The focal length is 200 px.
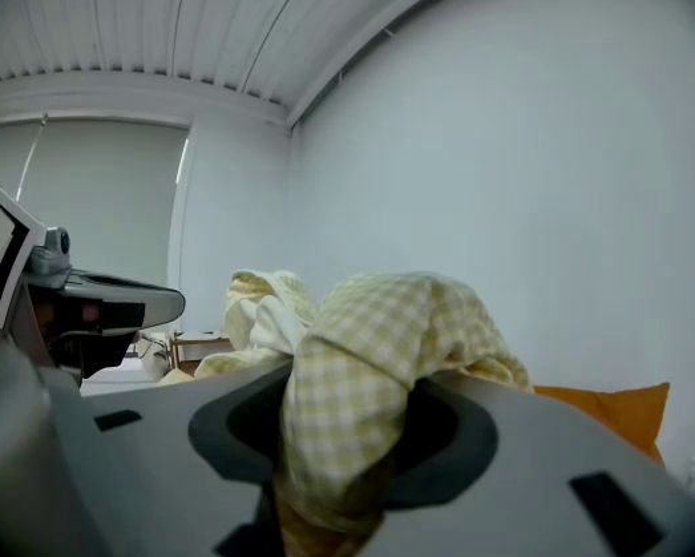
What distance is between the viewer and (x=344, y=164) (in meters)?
1.22

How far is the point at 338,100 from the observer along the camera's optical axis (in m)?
1.24

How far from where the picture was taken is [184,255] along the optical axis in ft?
4.20

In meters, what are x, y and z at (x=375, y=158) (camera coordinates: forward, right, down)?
(1.021, 0.161, -0.681)

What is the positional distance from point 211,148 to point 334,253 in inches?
56.32

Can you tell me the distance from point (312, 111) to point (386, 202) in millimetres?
1408

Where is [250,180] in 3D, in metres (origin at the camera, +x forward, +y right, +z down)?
(1.557, -0.872, -0.861)

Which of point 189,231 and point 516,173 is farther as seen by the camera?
point 189,231

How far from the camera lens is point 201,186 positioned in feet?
4.32

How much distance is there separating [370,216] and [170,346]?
1.44 meters

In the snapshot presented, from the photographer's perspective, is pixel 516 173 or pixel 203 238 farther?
pixel 203 238

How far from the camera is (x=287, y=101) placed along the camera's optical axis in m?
1.54

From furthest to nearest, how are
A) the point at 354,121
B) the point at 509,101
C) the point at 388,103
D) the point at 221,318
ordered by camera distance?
1. the point at 221,318
2. the point at 354,121
3. the point at 388,103
4. the point at 509,101

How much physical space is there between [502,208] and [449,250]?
262 millimetres

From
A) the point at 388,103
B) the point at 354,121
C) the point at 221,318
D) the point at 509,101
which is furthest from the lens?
the point at 221,318

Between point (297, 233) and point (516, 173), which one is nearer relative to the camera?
point (516, 173)

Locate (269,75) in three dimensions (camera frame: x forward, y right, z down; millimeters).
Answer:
(1189, -707, -1774)

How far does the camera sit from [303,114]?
1624 millimetres

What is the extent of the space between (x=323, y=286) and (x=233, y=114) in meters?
1.82

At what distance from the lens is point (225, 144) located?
1.38m

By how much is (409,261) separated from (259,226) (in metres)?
1.34

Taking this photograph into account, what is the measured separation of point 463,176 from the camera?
2.236 feet

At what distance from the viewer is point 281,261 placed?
1769 millimetres
